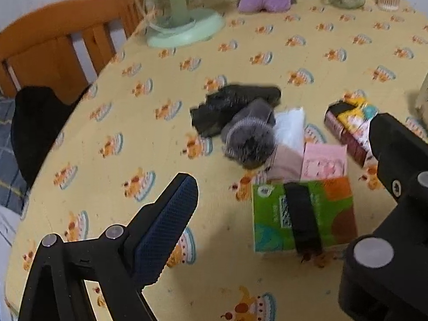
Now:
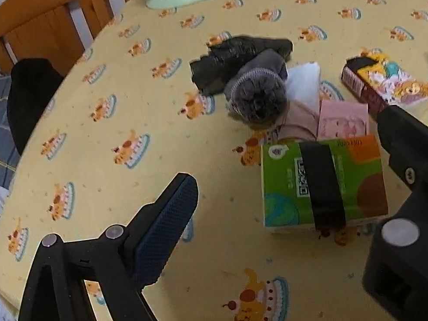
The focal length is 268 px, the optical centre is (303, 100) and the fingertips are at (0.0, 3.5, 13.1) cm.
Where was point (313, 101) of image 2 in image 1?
[298, 145]
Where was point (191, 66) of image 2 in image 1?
[191, 112]
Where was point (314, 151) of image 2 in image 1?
[295, 191]
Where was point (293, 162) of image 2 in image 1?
[278, 200]
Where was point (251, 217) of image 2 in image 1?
[244, 243]
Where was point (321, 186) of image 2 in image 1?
[301, 218]
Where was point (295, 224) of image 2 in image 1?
[280, 250]
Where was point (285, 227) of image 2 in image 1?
[272, 252]
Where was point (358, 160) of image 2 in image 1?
[333, 198]
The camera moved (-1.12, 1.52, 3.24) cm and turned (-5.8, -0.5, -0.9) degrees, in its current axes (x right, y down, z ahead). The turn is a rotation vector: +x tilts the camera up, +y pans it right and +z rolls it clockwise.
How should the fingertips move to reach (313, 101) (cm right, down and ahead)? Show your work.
Same point in image 1: (298, 145)
Lens distortion: small
Without the rotation = (298, 145) rotated by (5.8, 0.5, 0.9) degrees = (300, 117)
Disparity in y = 117 − 101 = 16 px
Pixels from centre = 117 − 100 = 17 px
Depth = (focal length × move down − pixels from centre × move ahead) / disparity = (268 × 1.52 − 17 × 3.24) / 16 = (407.36 − 55.08) / 16 = 352.28 / 16 = 22.0 cm
Right of the camera = (x − centre x) × depth / focal length = (313 − 303) × 22.0 / 268 = 0.8 cm
Down from the camera = (y − centre y) × depth / focal length = (101 − 100) × 22.0 / 268 = 0.1 cm
From the fingertips = (right, down, depth) − fingertips = (0.8, 0.1, 22.0) − (0.0, 3.5, 13.1) = (0.8, -3.4, 8.9) cm
Between the fingers? no
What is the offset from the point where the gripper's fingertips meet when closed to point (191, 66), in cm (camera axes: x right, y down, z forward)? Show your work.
Same point in image 1: (191, 112)
Lens distortion: too large to triangulate
Depth ≈ 21.8 cm
Right of the camera ≈ -9.8 cm
Down from the camera ≈ -2.9 cm
From the fingertips = (right, down, depth) − fingertips = (-9.8, -2.9, 21.8) − (0.0, 3.5, 13.1) = (-9.8, -6.4, 8.7) cm
Between the fingers? no
